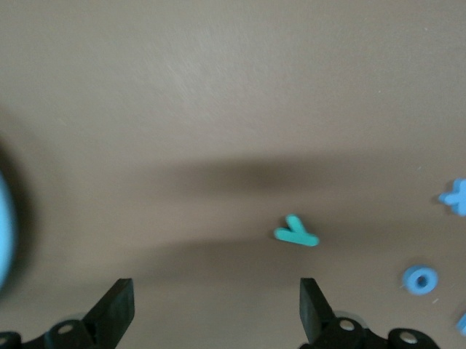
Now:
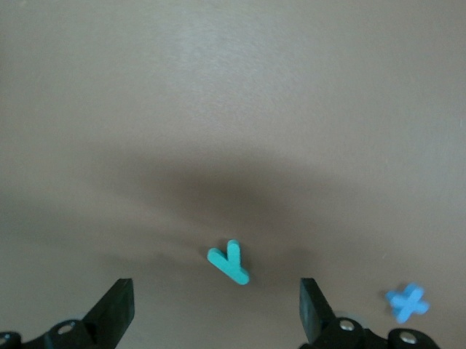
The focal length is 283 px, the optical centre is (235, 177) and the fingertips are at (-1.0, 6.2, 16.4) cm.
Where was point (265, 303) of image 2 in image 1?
[341, 253]
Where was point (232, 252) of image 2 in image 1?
[294, 224]
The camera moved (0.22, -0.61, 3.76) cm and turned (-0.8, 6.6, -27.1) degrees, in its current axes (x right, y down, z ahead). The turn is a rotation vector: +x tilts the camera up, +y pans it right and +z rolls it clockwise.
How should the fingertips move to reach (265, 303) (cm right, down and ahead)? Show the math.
Match in image 1: (341, 253)
Lens distortion: small
Without the rotation = (341, 253) rotated by (0.8, -6.6, 27.1) degrees = (263, 278)
Parallax in y = 278 - 303 = -25 px
Pixels from centre = 278 - 177 = 101 px
Depth = (focal length * move down - pixels from centre * move ahead) / parallax = (283 * (-0.61) - 101 * 3.76) / (-25) = (-172.63 - 379.76) / (-25) = -552.39 / (-25) = 22.1 cm
Right of the camera = (x - centre x) * depth / focal length = (265 - 235) * 22.1 / 283 = 2.3 cm
Down from the camera = (y - centre y) * depth / focal length = (303 - 177) * 22.1 / 283 = 9.8 cm
Offset = (right, down, depth) - fingertips = (2.3, 9.8, 22.1) - (-1.0, 6.2, 16.4) = (3.3, 3.6, 5.7) cm
Between the fingers? no
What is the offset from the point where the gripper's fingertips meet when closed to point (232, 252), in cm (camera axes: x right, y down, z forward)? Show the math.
Match in image 1: (294, 224)
Lens distortion: small
Without the rotation = (294, 224) rotated by (0.8, -6.6, 27.1) degrees = (235, 233)
Parallax in y = 233 - 252 = -19 px
Pixels from centre = 233 - 177 = 56 px
Depth = (focal length * move down - pixels from centre * move ahead) / parallax = (283 * (-0.61) - 56 * 3.76) / (-19) = (-172.63 - 210.56) / (-19) = -383.19 / (-19) = 20.2 cm
Right of the camera = (x - centre x) * depth / focal length = (232 - 235) * 20.2 / 283 = -0.2 cm
Down from the camera = (y - centre y) * depth / focal length = (252 - 177) * 20.2 / 283 = 5.4 cm
Offset = (right, down, depth) - fingertips = (-0.2, 5.4, 20.2) - (-1.0, 6.2, 16.4) = (0.8, -0.8, 3.8) cm
Between the fingers? no
